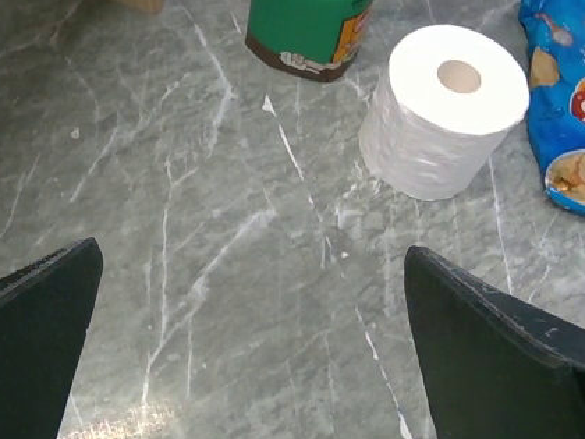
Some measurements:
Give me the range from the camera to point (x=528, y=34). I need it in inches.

approx. 23.1 inches

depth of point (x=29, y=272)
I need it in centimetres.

approx. 11.5 centimetres

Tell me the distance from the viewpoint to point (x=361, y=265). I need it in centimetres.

approx. 45.4 centimetres

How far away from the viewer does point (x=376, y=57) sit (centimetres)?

approx. 56.0 centimetres

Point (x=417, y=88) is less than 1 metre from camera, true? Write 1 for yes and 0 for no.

1

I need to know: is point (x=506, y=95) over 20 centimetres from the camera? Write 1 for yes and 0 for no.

1

